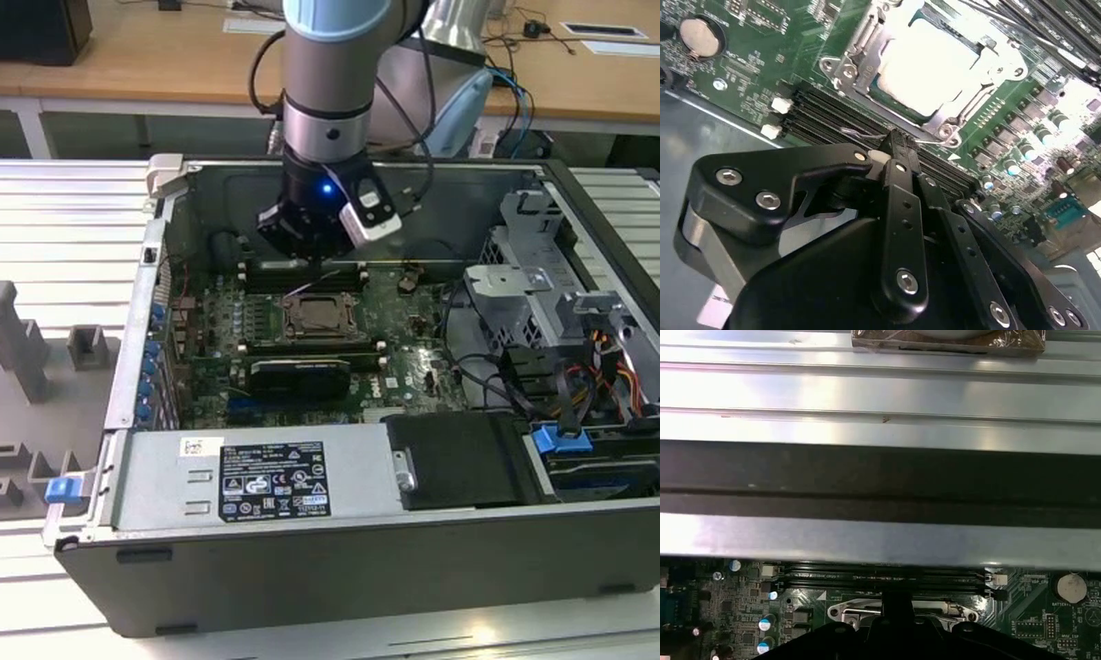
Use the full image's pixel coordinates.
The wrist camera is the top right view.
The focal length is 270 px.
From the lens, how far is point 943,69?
148 millimetres

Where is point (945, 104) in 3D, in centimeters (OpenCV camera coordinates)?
(3.9, -3.5, 16.0)

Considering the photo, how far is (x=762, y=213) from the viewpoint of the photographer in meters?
0.066

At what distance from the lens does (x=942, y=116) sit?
6.48 inches

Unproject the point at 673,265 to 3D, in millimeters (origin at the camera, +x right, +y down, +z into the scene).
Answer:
(-195, 97, 256)

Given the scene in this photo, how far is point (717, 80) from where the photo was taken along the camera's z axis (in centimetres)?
16.5

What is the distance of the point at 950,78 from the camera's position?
15.1cm

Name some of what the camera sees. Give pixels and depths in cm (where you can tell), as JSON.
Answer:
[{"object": "silver cover", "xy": [859, 61], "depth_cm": 15.1}, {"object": "cpu", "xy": [935, 63], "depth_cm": 14.6}, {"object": "green board", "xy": [748, 75], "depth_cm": 16.4}, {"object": "thin wire lever", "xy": [866, 136]}]

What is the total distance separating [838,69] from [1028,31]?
0.340 ft

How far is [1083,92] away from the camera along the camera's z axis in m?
0.159

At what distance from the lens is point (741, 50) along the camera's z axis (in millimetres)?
155

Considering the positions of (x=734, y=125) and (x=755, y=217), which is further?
(x=734, y=125)

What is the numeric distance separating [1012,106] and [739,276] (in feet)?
0.543

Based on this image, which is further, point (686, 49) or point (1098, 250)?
point (1098, 250)

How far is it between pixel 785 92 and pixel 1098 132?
0.634 feet

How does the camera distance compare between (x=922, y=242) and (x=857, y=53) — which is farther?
(x=857, y=53)

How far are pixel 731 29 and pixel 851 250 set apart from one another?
144mm

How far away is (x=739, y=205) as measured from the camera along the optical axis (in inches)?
2.56
